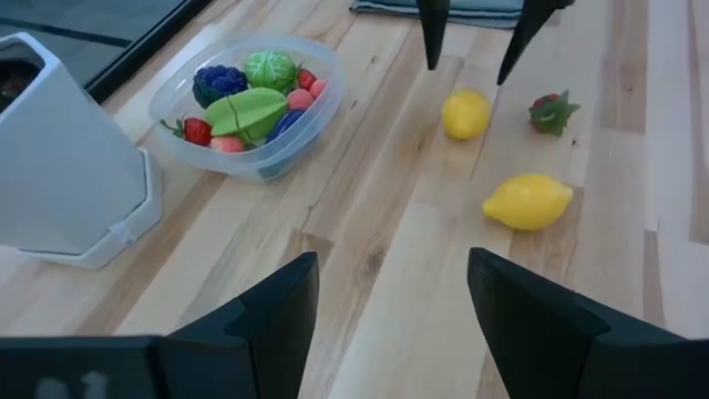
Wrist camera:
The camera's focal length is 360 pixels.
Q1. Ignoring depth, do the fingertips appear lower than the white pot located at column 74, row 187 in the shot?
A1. Yes.

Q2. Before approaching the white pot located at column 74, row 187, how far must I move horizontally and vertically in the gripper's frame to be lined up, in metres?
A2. Left: 0.217 m, down: 0.022 m.

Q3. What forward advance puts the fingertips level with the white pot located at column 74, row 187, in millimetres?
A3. Roughly 149 mm.

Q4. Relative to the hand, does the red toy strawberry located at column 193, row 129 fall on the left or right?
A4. Left.

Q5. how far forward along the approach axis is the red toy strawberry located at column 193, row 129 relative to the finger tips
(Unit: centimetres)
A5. Roughly 24.9 cm.

